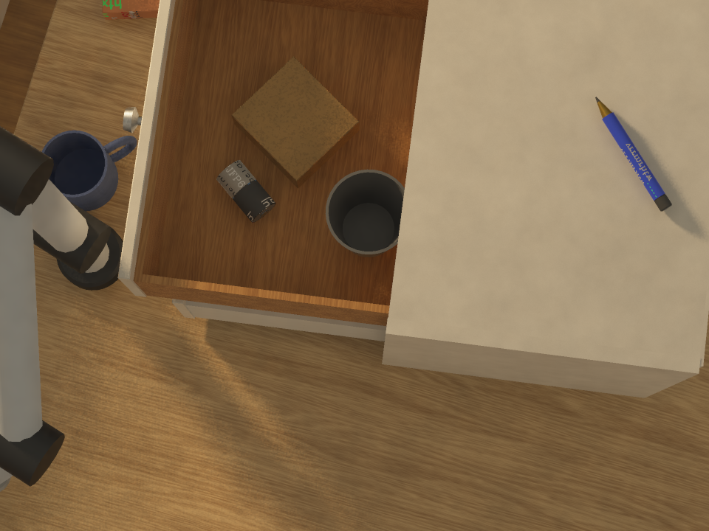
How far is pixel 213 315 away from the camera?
1965 mm

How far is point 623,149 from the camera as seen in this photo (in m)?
1.709

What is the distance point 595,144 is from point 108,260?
0.605 meters

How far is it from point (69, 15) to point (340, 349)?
520 mm

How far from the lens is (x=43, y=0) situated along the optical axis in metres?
3.044

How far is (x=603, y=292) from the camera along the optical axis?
1699 millimetres

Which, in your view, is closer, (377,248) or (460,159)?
(460,159)

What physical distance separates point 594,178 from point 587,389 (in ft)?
1.178

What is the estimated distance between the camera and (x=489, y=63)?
5.687 feet

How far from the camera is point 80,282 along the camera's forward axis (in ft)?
6.555

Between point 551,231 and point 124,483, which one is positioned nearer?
point 551,231

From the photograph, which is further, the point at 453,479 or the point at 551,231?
the point at 453,479

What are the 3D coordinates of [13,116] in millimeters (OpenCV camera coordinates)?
(-593, -260, 3013)

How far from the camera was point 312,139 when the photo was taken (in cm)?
183.5

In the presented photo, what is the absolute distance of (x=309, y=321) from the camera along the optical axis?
190.6 centimetres

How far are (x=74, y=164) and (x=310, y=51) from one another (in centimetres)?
34.3

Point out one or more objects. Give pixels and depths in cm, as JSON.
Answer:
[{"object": "cup", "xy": [365, 212], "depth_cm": 186.3}, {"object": "mug", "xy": [86, 167], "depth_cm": 204.9}]

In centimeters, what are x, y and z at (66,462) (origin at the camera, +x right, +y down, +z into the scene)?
(-33.4, 22.8, 200.2)
